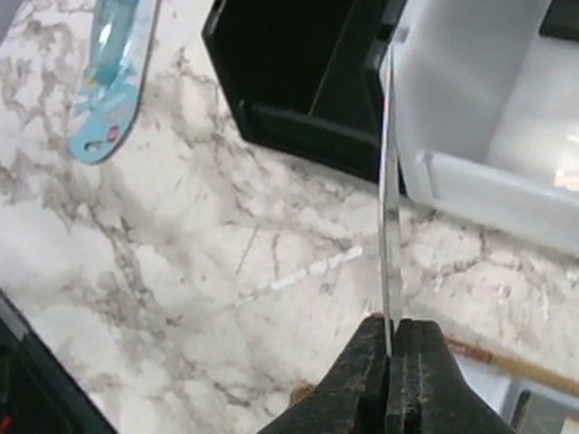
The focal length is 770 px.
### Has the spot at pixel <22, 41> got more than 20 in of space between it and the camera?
Yes.

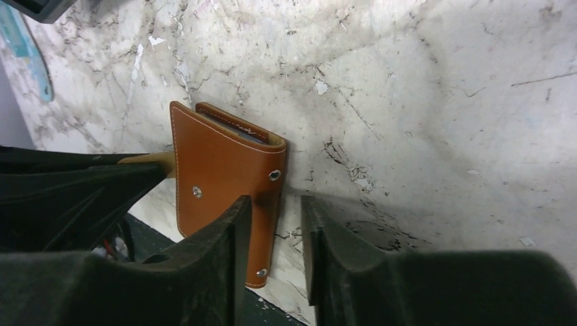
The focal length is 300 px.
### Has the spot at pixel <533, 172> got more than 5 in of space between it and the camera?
No.

